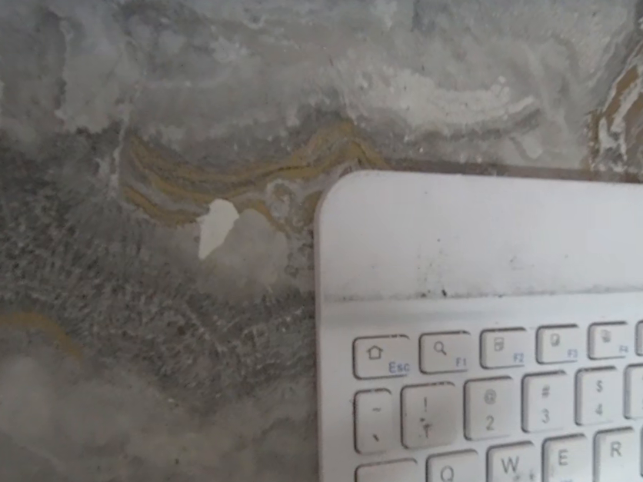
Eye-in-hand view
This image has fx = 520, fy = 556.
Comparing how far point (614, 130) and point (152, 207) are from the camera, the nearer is point (152, 207).
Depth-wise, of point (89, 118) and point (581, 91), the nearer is point (89, 118).
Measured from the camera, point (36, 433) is 110mm away.
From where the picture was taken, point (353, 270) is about 115mm away.
